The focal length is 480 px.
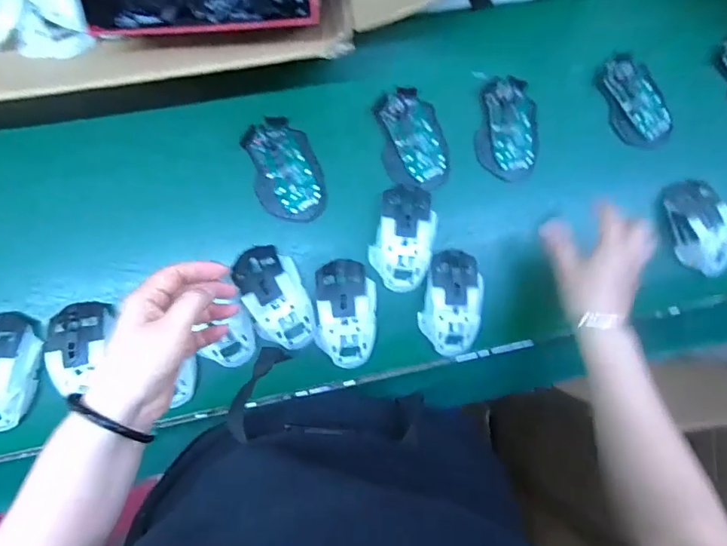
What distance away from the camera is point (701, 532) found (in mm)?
361

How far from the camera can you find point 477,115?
0.560m

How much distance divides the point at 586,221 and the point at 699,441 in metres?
0.700

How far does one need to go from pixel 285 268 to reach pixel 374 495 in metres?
0.302

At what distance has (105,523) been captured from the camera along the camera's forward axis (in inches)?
12.39

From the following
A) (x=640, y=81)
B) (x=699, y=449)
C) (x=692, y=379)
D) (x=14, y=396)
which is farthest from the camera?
(x=699, y=449)

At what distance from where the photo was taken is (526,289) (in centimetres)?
58.1

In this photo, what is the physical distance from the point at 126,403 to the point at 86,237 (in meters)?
0.419

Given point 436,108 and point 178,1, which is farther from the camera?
point 436,108

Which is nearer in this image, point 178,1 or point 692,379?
point 178,1

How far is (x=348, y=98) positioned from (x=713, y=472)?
0.991m

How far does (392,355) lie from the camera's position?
552mm

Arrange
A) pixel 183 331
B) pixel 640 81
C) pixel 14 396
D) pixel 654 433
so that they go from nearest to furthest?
pixel 183 331
pixel 654 433
pixel 14 396
pixel 640 81

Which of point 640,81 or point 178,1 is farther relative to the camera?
point 640,81

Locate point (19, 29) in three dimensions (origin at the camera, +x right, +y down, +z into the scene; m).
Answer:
(-0.294, -0.209, 0.425)

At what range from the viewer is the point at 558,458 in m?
0.835

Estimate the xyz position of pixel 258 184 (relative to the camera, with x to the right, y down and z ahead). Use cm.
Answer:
(-11.4, -9.6, 52.9)

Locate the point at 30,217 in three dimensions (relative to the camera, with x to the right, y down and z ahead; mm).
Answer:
(-418, -70, 622)

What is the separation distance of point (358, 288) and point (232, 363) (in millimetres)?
157

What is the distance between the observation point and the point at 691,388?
843mm

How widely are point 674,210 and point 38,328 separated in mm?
730

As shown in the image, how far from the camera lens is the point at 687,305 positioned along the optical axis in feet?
1.918

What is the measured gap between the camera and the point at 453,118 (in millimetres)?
560
